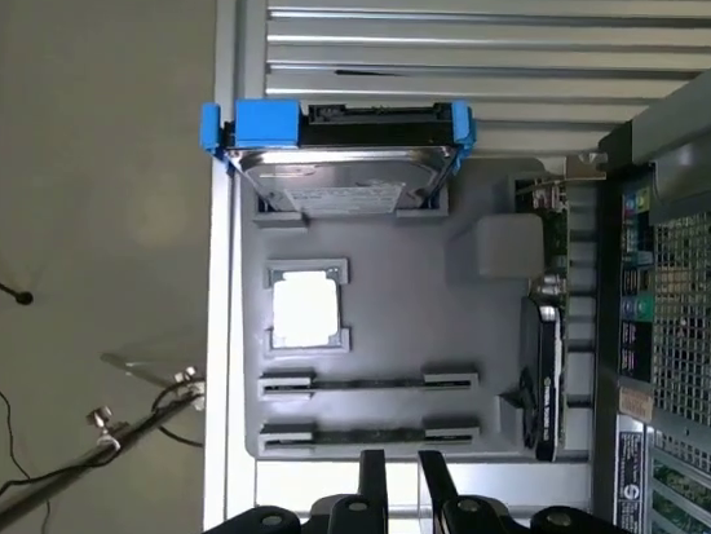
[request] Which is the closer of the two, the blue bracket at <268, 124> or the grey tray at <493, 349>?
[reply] the blue bracket
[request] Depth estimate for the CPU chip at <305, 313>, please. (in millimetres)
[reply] 343 mm
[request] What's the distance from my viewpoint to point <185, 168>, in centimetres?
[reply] 125.5 cm
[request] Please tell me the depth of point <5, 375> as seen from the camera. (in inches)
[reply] 48.4 in
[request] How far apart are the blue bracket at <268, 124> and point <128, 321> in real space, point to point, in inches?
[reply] 45.7 in
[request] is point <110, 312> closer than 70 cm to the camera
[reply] no
